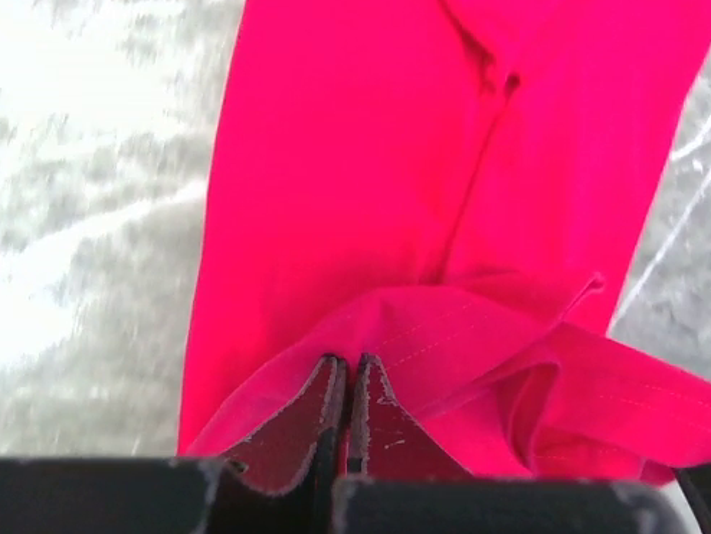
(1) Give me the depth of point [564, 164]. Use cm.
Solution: approx. 28.0 centimeters
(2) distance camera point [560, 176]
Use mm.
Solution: approx. 279 millimeters
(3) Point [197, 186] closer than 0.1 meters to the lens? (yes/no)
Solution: no
